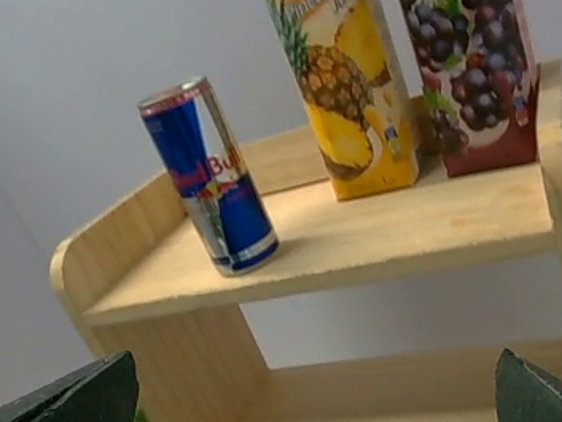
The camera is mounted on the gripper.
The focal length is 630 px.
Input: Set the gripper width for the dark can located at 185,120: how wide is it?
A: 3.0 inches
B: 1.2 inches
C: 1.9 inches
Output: C
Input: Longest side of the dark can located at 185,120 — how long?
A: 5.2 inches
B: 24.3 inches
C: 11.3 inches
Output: A
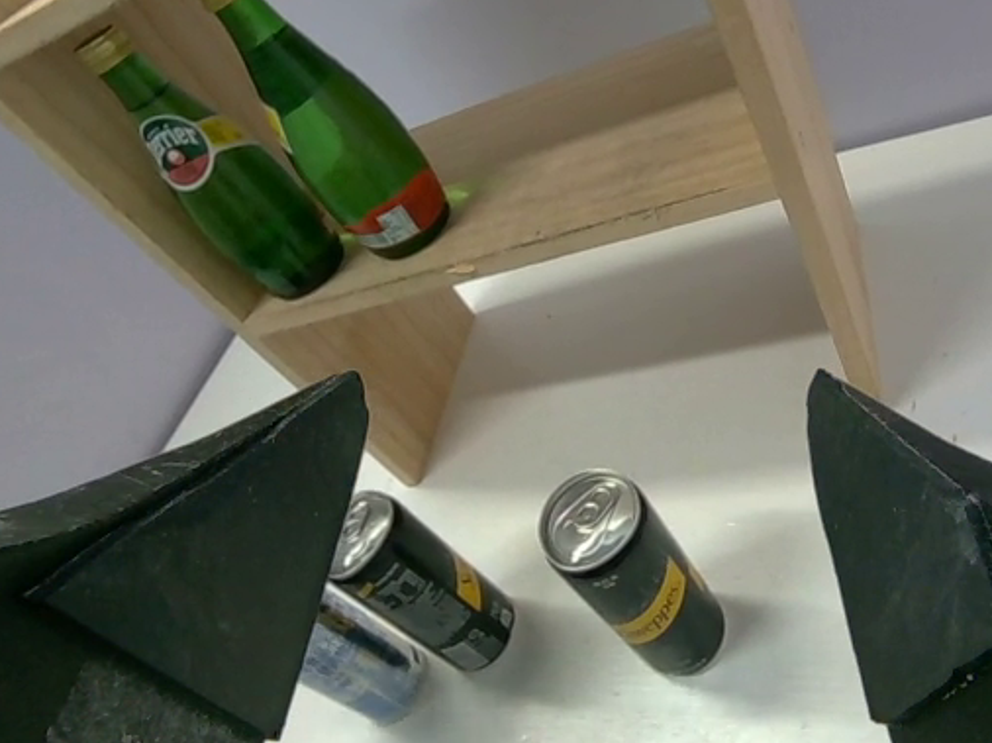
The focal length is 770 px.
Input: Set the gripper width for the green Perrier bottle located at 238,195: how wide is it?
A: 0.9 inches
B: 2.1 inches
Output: B
